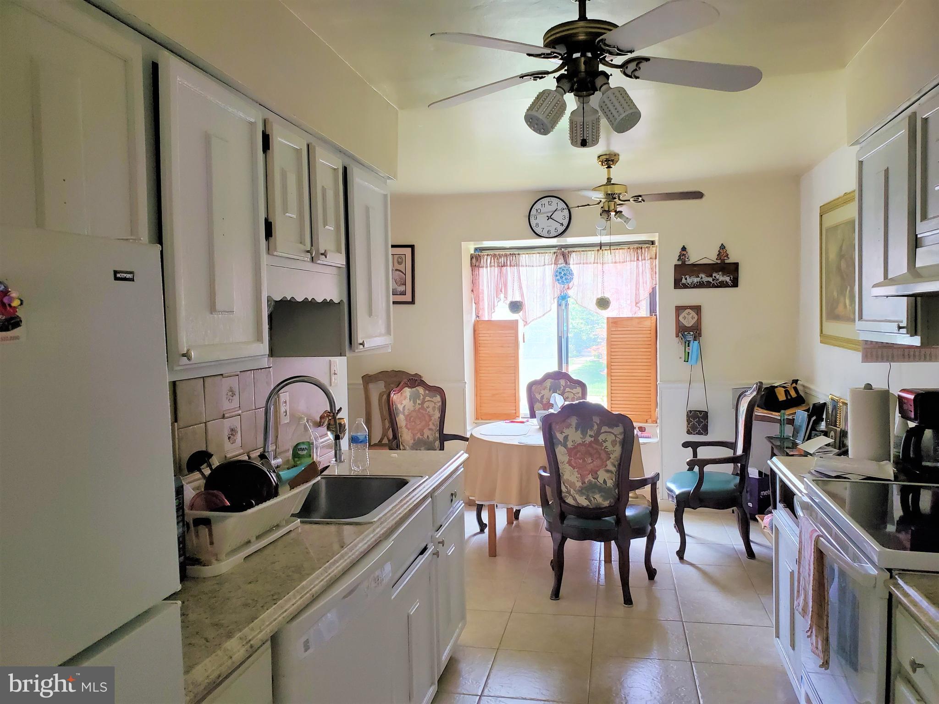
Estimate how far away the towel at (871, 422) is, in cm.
246.0
